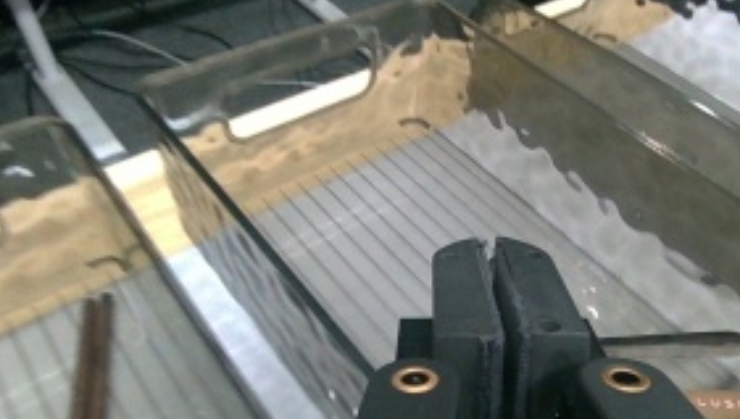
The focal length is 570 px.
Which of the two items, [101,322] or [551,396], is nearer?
[551,396]

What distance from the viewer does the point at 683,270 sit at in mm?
232

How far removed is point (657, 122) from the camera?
25.4 centimetres

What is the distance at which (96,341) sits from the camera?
23.6 centimetres

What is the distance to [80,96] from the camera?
142.0cm

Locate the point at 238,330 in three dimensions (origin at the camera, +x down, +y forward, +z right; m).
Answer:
(0.051, 0.243, -0.054)

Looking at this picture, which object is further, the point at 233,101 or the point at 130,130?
the point at 130,130

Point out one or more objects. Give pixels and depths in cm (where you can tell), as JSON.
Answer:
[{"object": "thin dark utensil", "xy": [680, 341]}, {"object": "beige label", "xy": [738, 412], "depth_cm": 20.2}]

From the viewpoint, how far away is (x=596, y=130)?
244 millimetres

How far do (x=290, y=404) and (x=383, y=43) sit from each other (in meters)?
0.182

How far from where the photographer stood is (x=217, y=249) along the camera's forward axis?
0.781 feet

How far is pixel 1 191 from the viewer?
8.72 inches

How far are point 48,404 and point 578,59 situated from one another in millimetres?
273

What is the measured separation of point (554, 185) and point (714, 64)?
0.187 metres

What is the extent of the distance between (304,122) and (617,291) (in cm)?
17.5

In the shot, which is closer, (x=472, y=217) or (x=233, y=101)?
(x=233, y=101)

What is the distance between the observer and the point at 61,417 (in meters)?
0.214

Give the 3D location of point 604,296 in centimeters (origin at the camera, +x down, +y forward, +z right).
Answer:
(4.1, 25.7, 11.1)
